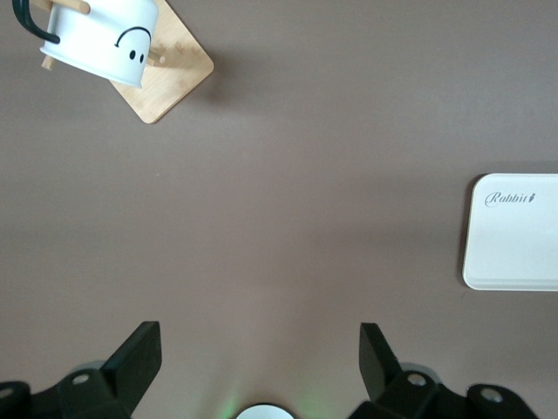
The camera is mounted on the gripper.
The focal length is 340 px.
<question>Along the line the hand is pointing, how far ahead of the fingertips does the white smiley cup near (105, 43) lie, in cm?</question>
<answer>Around 16.8 centimeters to go.</answer>
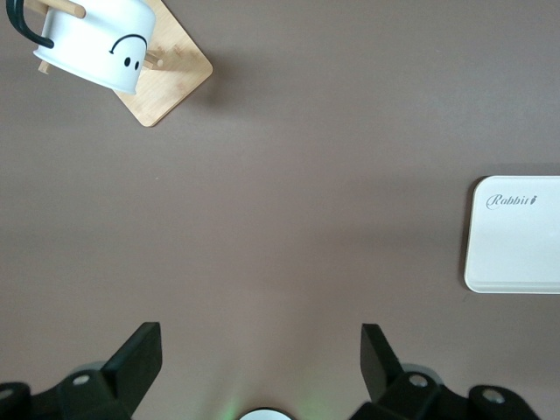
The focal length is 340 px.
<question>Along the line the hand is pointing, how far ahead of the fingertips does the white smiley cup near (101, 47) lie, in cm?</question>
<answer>Around 16.7 centimeters to go.</answer>
